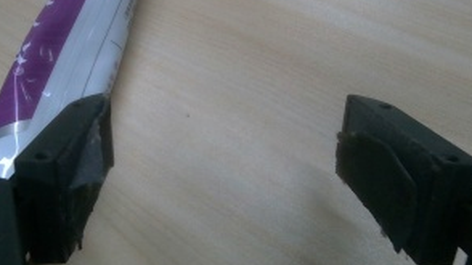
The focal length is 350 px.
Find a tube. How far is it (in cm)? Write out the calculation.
Location: (65, 65)
Opposite edges: (29, 33), (114, 75)
Size in the image = √((114 - 29)² + (75 - 33)²) = 95 px
True size ≈ 3.5 cm
Depth = focal length · true size / size in the image = 350 · 3.5 / 95 = 12.9 cm
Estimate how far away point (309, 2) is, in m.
0.161
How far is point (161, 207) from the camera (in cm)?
12.2
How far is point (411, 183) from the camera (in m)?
0.066
